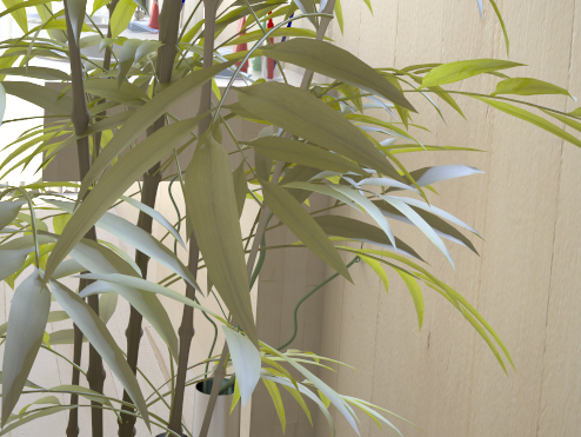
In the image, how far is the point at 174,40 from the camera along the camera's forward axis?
799mm

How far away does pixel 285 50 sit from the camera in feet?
1.76

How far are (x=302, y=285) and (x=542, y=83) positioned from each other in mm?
1513

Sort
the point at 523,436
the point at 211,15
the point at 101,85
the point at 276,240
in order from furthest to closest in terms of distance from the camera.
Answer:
the point at 276,240
the point at 523,436
the point at 101,85
the point at 211,15

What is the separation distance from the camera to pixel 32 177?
437 cm

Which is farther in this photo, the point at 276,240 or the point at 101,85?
the point at 276,240

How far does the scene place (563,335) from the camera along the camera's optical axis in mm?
1194

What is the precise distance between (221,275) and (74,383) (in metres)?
0.49

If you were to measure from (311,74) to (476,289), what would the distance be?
0.78 meters

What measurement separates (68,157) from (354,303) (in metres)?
0.57

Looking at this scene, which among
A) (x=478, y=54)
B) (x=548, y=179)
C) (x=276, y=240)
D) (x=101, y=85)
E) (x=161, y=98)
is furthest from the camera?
(x=276, y=240)

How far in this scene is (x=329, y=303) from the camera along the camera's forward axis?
6.67 ft

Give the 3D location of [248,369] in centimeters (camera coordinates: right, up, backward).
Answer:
(-2, -7, -53)

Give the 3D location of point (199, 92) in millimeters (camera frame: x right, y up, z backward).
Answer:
(-166, 229, -1903)

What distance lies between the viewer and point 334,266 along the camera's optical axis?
0.64 metres

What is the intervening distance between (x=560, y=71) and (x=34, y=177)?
11.4 feet

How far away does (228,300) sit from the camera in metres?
0.45

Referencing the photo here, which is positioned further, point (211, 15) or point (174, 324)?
point (174, 324)

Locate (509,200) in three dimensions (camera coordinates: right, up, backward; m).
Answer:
(0.28, 0.02, -1.31)

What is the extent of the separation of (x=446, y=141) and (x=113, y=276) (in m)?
0.99

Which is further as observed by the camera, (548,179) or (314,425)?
(314,425)

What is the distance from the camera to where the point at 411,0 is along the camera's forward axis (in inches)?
63.4

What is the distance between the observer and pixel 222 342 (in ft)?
7.63
